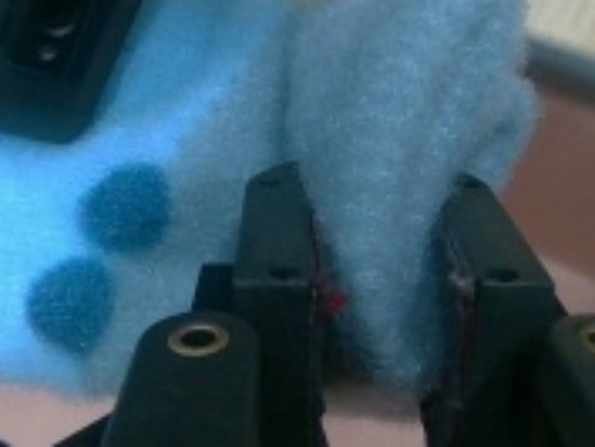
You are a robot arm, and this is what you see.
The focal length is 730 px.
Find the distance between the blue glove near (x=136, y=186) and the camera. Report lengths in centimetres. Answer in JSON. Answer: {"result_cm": 10.9}
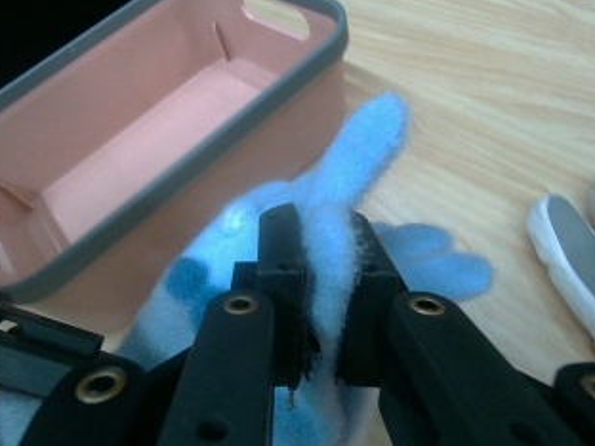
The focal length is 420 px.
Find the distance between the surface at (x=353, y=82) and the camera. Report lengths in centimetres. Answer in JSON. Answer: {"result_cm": 35.1}
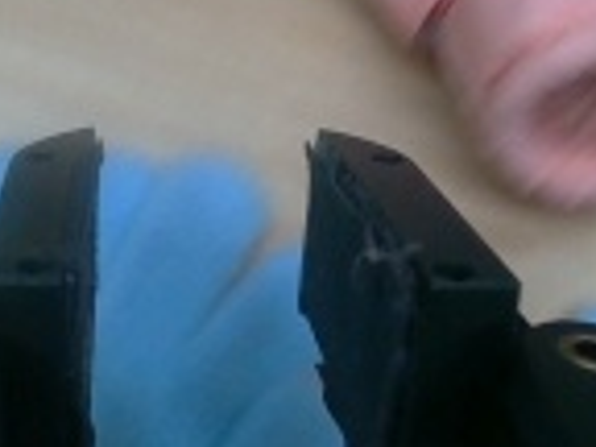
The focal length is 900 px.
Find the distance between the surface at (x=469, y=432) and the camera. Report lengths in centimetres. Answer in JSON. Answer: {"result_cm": 8.2}
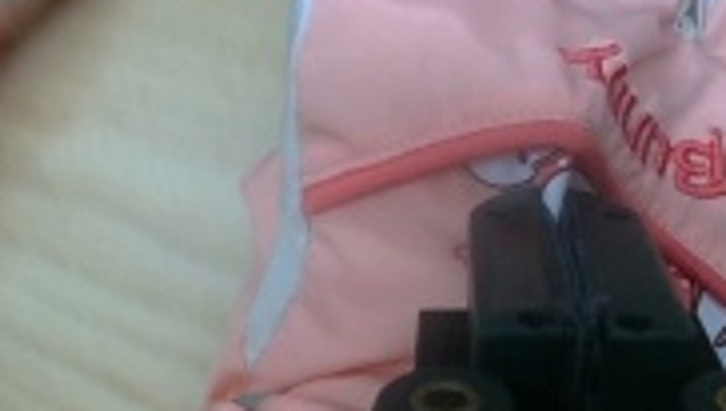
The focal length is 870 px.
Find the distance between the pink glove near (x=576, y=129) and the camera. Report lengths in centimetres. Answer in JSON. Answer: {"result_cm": 11.0}
